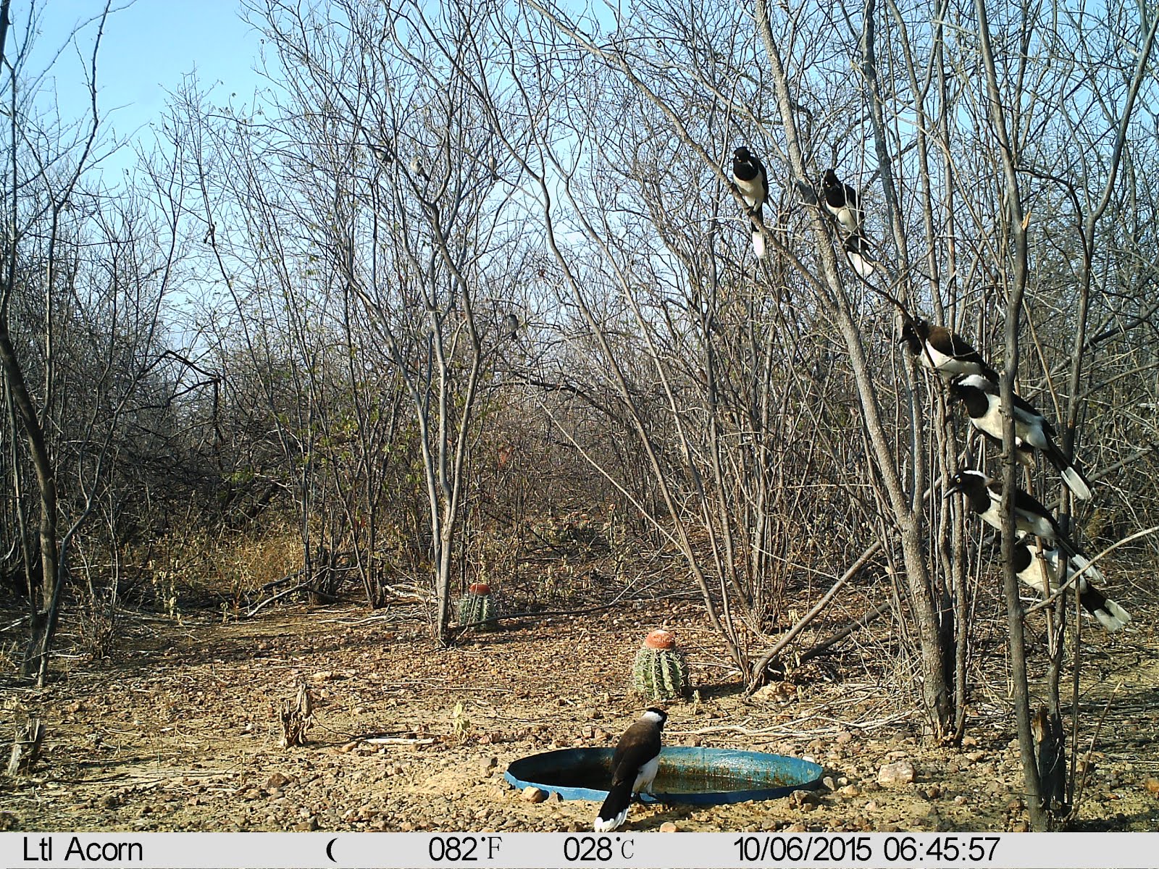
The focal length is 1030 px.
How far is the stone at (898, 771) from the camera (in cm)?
370.3
